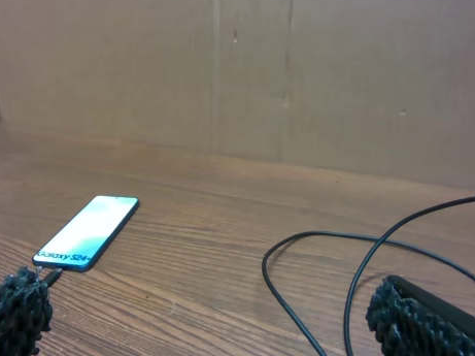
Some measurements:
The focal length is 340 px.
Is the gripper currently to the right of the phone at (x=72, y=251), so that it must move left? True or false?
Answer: true
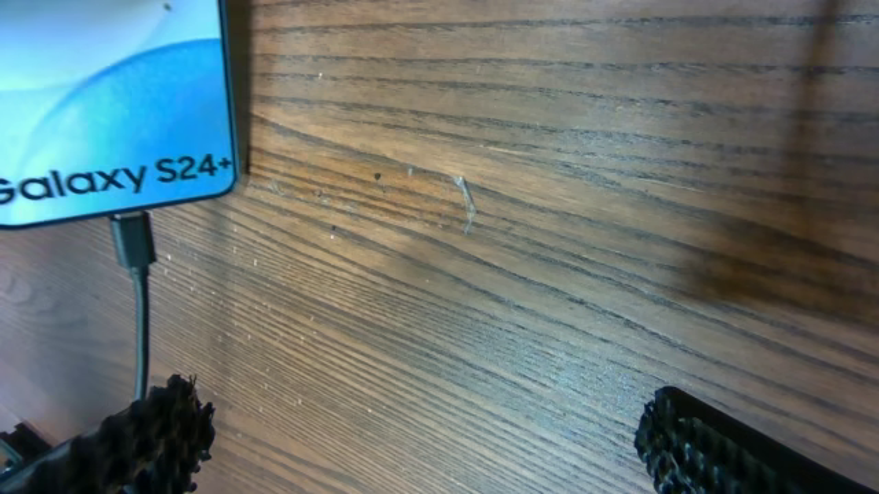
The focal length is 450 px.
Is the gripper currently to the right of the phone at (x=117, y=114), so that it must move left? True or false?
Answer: true
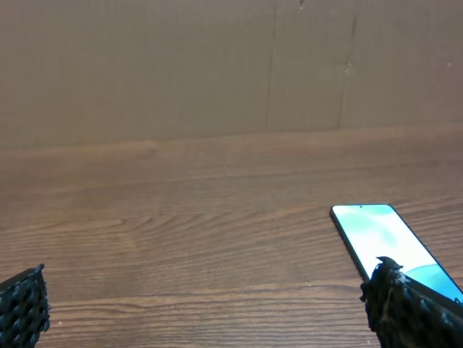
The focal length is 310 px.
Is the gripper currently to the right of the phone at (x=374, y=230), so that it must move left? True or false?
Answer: false
